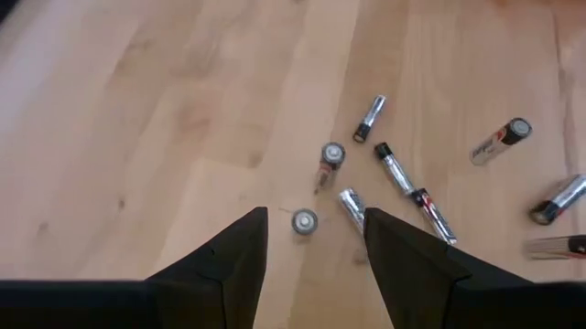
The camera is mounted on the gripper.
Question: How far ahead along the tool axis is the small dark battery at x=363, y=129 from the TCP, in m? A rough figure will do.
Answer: 0.12m

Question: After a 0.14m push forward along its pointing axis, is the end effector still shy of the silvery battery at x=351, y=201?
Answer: no

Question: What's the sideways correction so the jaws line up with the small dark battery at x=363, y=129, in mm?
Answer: 39mm to the right

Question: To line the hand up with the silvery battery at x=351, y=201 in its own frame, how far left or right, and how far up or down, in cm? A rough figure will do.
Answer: 3cm to the right; 3cm down

